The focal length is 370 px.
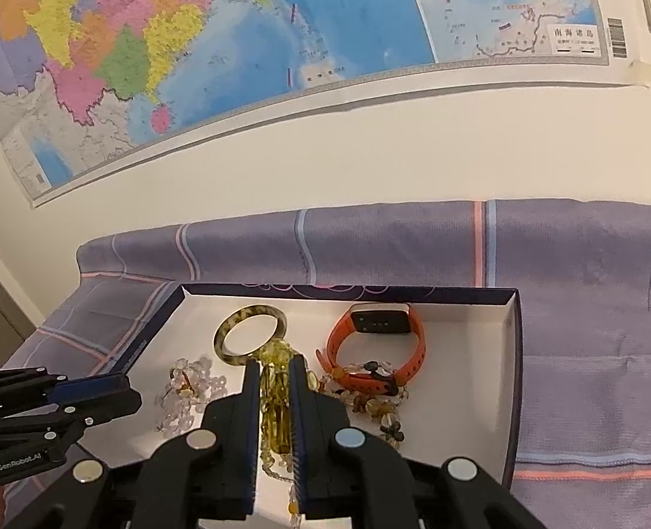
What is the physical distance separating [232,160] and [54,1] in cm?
31.8

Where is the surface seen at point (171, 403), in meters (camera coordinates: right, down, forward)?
(-0.121, 0.112, 0.258)

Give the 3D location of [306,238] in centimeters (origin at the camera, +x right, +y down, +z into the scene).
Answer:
(-1.8, -2.5, 34.7)

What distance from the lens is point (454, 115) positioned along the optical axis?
247mm

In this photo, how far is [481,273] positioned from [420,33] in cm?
19.6

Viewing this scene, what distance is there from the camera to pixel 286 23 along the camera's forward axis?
9.32 inches

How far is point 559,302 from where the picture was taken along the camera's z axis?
0.745ft

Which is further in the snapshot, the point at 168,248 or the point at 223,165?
the point at 168,248

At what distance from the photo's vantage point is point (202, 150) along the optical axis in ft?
1.155

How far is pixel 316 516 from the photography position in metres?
0.064

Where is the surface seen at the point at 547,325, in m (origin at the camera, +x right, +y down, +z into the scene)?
(0.156, 0.039, 0.216)

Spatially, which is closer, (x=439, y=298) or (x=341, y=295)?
(x=439, y=298)

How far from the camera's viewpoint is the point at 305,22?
23.2cm

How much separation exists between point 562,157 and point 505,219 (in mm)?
70

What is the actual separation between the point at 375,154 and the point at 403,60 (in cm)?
8.5

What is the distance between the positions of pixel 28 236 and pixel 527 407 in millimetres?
1037

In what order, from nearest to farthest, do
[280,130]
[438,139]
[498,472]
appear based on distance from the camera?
[498,472] < [438,139] < [280,130]

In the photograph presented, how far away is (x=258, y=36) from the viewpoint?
0.251m

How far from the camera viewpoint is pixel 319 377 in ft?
0.800

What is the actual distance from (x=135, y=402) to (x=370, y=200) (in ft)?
0.827

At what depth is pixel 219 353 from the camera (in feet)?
0.916

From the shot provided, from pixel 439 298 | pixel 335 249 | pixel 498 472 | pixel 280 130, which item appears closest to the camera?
pixel 498 472
